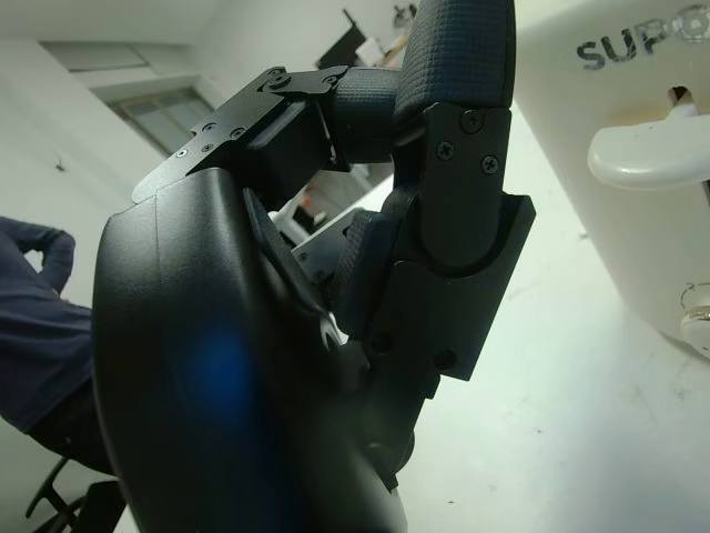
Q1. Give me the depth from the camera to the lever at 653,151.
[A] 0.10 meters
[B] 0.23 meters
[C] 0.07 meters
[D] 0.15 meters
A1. C

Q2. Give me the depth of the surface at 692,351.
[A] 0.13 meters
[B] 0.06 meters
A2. A

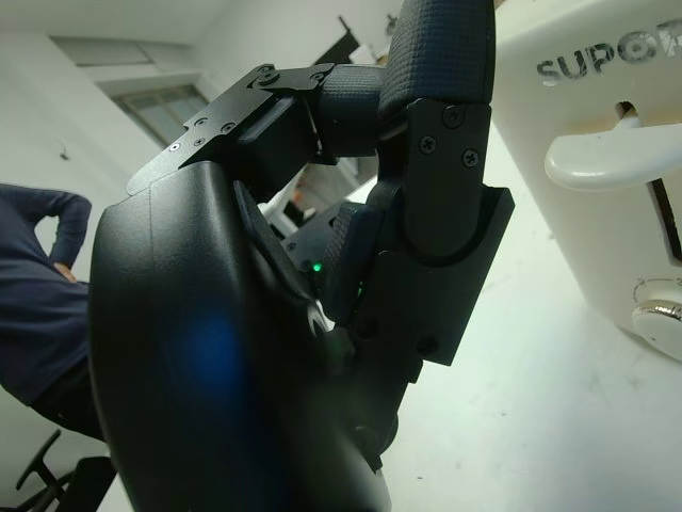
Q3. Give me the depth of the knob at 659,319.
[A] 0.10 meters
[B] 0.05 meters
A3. A

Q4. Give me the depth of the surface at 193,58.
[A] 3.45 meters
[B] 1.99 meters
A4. A

